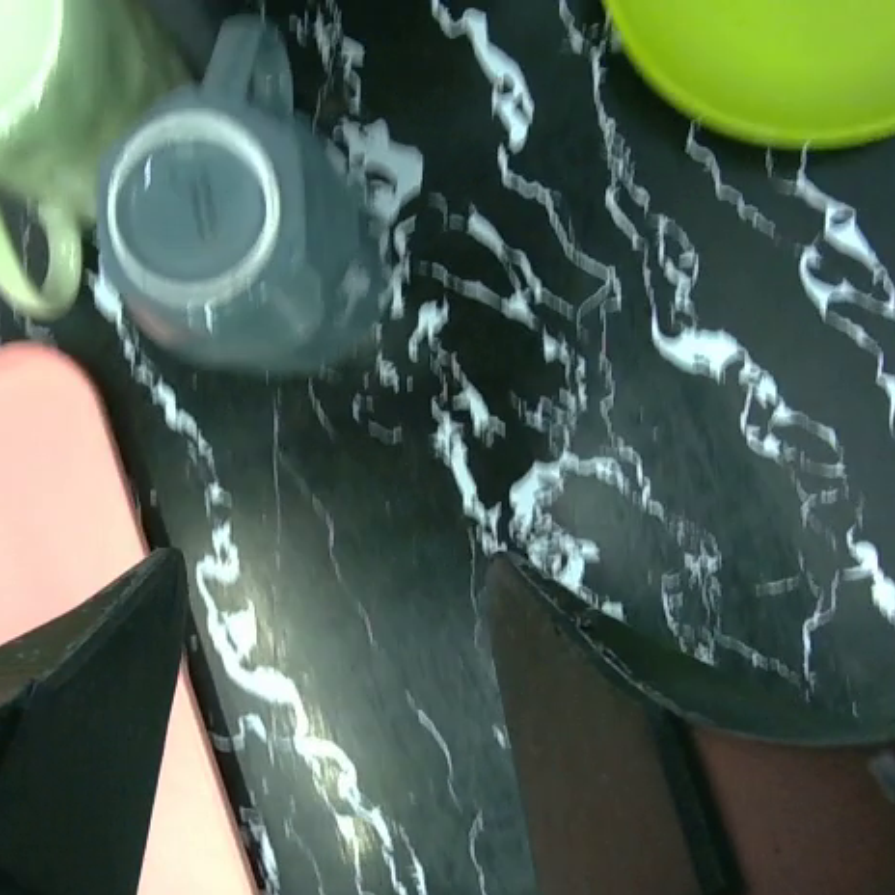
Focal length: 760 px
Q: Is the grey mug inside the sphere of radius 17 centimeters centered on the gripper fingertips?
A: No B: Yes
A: B
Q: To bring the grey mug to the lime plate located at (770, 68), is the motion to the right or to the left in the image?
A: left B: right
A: B
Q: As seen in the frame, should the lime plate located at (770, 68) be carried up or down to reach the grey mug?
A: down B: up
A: A
